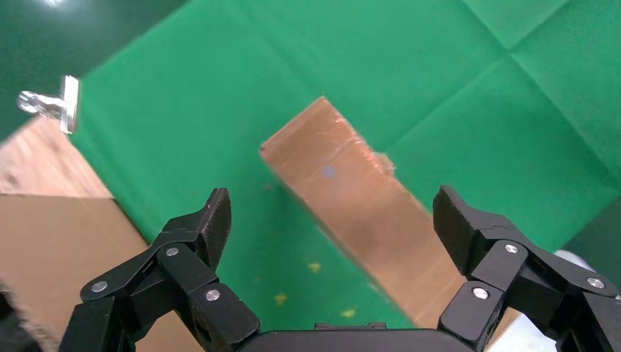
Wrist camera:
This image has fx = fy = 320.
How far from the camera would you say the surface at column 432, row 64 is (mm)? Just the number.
453
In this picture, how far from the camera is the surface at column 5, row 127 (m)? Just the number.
0.367
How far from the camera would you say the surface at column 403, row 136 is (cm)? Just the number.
44.3
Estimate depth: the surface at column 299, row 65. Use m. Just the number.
0.422
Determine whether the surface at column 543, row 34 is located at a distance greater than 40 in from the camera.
No.
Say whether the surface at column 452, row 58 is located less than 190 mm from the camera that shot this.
No.
